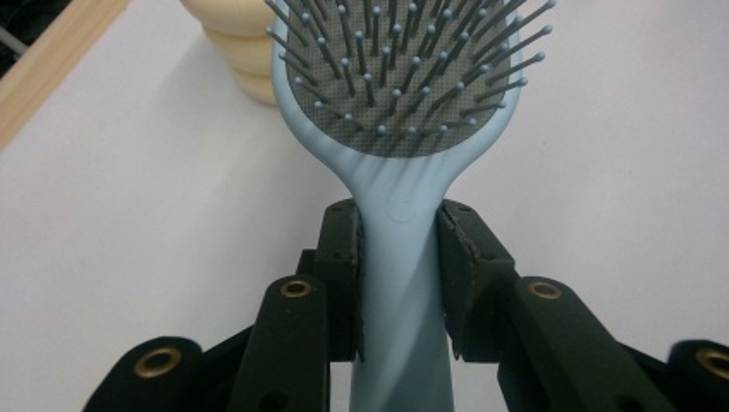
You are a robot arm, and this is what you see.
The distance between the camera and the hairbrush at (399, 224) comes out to 9 cm.
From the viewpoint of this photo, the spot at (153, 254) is 25 cm away.
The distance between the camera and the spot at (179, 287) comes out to 24 cm.
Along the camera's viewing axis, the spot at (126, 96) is 30 cm out.
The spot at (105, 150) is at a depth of 28 cm.
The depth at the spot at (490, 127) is 9 cm.
